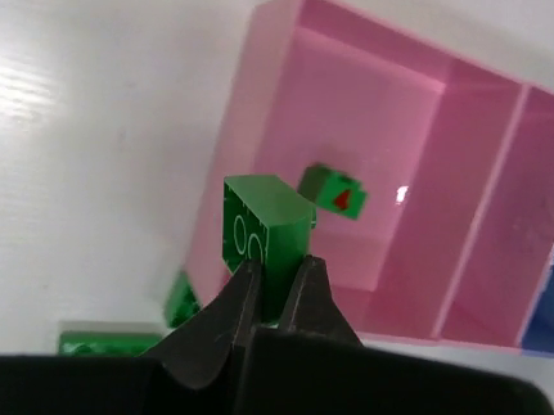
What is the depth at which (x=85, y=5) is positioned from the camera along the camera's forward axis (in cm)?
26.2

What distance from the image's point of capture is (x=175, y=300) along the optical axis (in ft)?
1.007

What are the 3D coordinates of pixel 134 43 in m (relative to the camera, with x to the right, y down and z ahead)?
(-0.077, -0.089, 0.275)

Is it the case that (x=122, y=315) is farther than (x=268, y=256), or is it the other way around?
(x=122, y=315)

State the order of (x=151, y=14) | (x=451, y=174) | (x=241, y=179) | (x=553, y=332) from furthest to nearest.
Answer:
1. (x=553, y=332)
2. (x=451, y=174)
3. (x=151, y=14)
4. (x=241, y=179)

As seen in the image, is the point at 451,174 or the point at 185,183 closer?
the point at 185,183

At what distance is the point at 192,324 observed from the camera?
0.095 meters

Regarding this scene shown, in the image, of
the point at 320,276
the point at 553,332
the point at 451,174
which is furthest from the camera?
the point at 553,332

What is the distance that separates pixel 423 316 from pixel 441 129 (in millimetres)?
126

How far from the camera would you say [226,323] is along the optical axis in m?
0.097

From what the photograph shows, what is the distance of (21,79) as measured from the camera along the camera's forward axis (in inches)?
10.22

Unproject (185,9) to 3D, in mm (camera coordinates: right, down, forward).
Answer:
(-50, -109, 280)

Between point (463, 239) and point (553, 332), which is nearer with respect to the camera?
point (463, 239)

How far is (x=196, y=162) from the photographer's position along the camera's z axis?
303 mm

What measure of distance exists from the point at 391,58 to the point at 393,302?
0.535 ft

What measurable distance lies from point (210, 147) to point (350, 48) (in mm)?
107

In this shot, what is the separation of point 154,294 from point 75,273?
49mm

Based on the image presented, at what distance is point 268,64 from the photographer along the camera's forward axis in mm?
248

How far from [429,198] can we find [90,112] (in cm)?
21.9

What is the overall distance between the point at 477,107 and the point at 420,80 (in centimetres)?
4.4

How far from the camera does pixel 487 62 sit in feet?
1.182

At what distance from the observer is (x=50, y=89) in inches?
10.45

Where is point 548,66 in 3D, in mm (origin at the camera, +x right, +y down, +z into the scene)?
(204, -107, 380)
